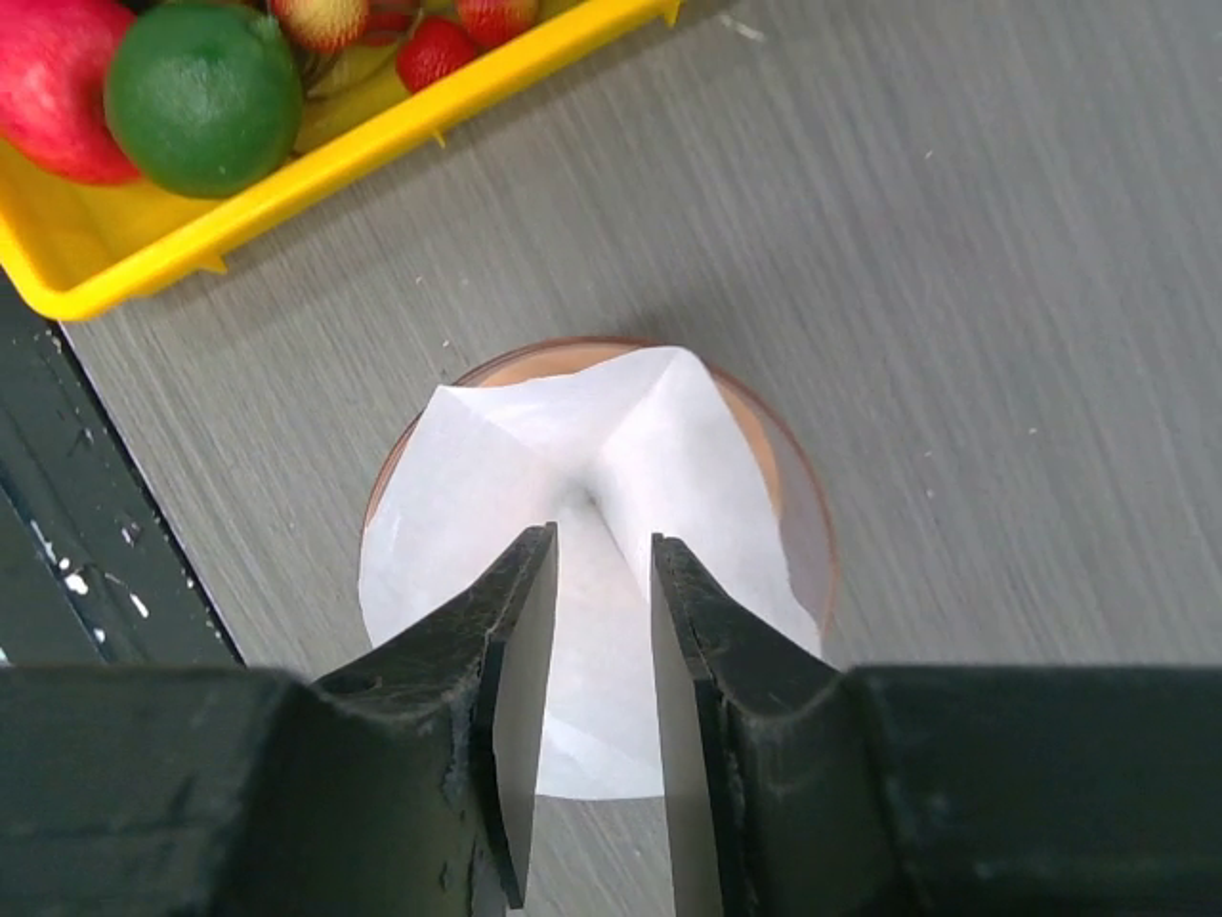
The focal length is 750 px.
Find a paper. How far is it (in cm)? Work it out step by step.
Pixel: (625, 449)
Edges: (505, 388), (651, 795)
Size in the image = sqrt((651 - 505)^2 + (795 - 388)^2) = 432 px
Real size ≈ 10.1 cm
Distance = focal length * real size / size in the image = 750 * 10.1 / 432 = 17.5 cm
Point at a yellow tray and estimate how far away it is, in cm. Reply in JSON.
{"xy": [83, 249], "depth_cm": 34.2}
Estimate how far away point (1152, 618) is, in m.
0.413
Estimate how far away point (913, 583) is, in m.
0.405
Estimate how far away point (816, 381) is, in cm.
38.9
